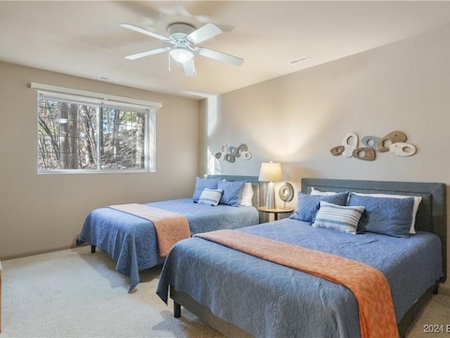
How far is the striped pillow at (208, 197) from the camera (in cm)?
427.0
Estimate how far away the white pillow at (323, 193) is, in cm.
347.3
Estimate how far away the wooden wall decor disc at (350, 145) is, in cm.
341.8
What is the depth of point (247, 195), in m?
4.332
